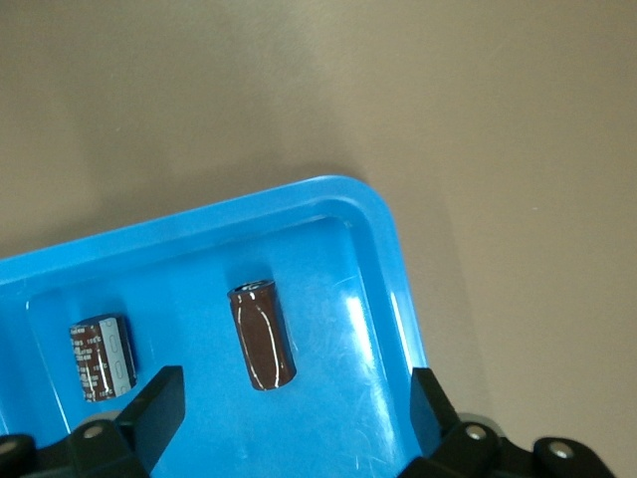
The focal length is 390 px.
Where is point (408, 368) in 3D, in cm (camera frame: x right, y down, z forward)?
(5.2, 7.5, 22.9)

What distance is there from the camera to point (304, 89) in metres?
0.243

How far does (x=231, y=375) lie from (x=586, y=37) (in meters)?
0.319

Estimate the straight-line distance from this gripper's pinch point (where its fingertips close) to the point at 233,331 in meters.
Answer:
0.101

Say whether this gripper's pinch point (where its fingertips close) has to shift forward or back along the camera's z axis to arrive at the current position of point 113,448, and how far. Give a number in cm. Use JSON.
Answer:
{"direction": "back", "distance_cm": 7.0}

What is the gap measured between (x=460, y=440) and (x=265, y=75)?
0.731 ft

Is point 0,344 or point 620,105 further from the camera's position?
point 620,105

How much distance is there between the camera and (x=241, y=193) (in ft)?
0.811

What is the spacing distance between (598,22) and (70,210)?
14.12 inches

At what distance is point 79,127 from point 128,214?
6.2 cm

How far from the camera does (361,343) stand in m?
0.257

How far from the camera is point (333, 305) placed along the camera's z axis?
0.254 meters

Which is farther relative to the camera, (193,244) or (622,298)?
(622,298)

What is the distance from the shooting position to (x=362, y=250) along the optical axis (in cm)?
24.1

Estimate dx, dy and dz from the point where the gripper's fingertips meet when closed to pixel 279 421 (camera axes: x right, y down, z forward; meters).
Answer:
(-0.018, 0.059, 0.096)

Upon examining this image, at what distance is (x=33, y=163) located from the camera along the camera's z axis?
0.792 ft

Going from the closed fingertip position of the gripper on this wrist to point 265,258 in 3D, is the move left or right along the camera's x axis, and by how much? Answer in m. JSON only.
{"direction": "left", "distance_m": 0.026}

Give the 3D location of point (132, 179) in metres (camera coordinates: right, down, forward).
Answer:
(-0.120, -0.040, 0.244)

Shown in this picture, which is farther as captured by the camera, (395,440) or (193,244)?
(395,440)

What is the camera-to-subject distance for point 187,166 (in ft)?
0.803

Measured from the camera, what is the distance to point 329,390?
25.9 cm

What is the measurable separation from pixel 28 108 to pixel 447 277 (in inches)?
11.32

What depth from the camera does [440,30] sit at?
9.53 inches

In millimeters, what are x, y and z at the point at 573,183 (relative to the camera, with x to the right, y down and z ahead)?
(167, -39, 254)
